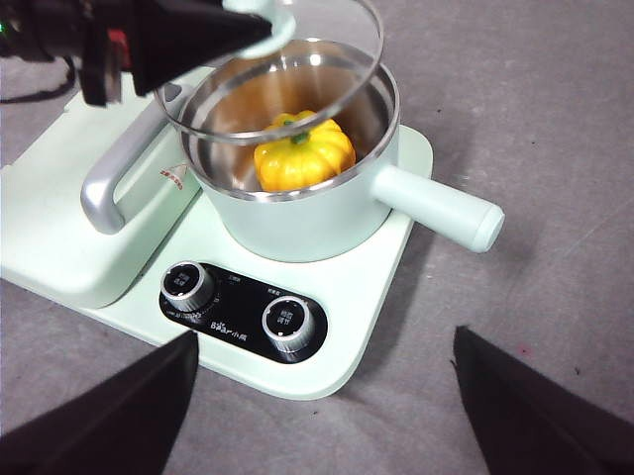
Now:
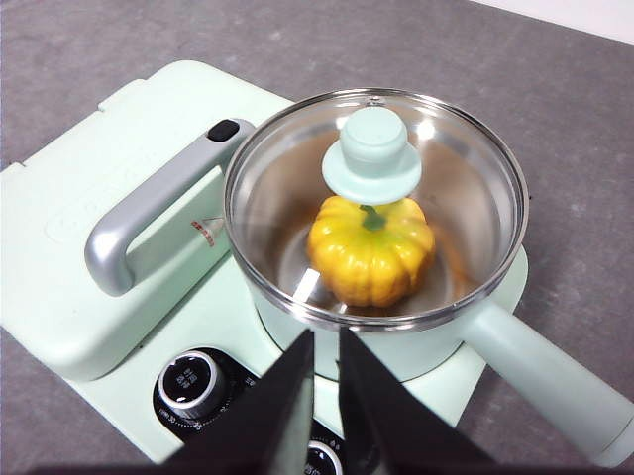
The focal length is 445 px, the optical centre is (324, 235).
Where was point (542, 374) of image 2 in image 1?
[428, 200]
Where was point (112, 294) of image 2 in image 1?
[109, 233]
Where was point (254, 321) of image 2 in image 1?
[228, 239]
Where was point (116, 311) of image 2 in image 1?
[116, 244]
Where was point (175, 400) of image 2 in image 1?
[176, 295]
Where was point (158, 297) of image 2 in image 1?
[146, 232]
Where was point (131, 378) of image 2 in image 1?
[139, 297]
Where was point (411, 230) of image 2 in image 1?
[329, 136]
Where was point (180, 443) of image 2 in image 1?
[187, 328]
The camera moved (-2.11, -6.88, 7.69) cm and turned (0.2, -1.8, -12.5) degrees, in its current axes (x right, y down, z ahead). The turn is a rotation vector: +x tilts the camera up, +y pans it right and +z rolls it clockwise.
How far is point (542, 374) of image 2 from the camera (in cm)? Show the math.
Same point in image 1: (428, 200)
Lens distortion: small
Without the rotation = (428, 200) rotated by (-0.2, 1.8, 12.5) degrees = (448, 226)
Shift in y = 226 - 374 = -148 px
Pixels from centre = 226 - 235 = -9 px
Depth = (focal length * move down - pixels from centre * move ahead) / shift = (445 * (-6.88) - (-9) * 7.69) / (-148) = (-3061.6 - (-69.21)) / (-148) = -2992.39 / (-148) = 20.2 cm
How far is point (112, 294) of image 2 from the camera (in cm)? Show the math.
Same point in image 1: (109, 233)
Lens distortion: small
Without the rotation = (109, 233) rotated by (-0.2, 1.8, 12.5) degrees = (131, 190)
Shift in y = 190 - 294 = -104 px
Pixels from centre = 190 - 235 = -45 px
Depth = (focal length * move down - pixels from centre * move ahead) / shift = (445 * (-6.88) - (-45) * 7.69) / (-104) = (-3061.6 - (-346.05)) / (-104) = -2715.55 / (-104) = 26.1 cm
